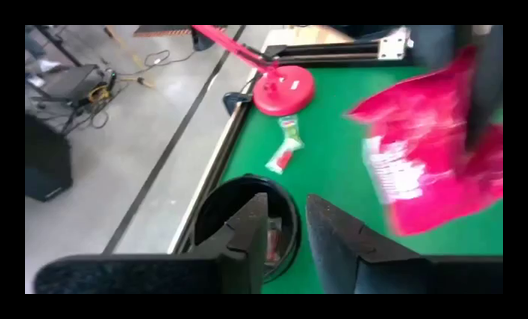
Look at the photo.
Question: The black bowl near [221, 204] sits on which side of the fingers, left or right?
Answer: Relative to the end effector, the black bowl near [221, 204] falls on the left.

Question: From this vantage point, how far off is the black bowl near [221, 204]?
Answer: The black bowl near [221, 204] sits 0.379 meters from the camera.

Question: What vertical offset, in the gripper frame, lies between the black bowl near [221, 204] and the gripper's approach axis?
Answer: To bring the jaws onto the black bowl near [221, 204] vertically in the wrist view, the gripper should travel 0.137 meters down.

